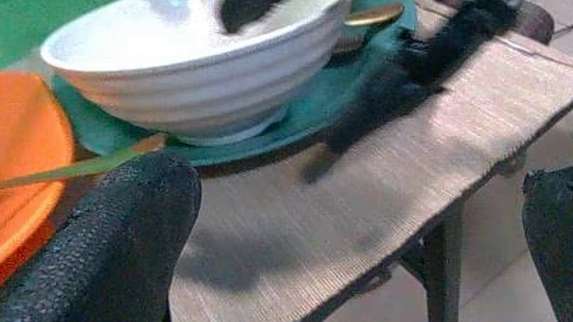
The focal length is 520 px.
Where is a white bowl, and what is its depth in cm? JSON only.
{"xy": [153, 79], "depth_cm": 20.6}
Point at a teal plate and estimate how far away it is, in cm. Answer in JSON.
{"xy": [99, 133], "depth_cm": 28.1}
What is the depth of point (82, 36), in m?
0.279
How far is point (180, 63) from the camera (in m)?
0.200
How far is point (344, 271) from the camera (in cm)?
22.9
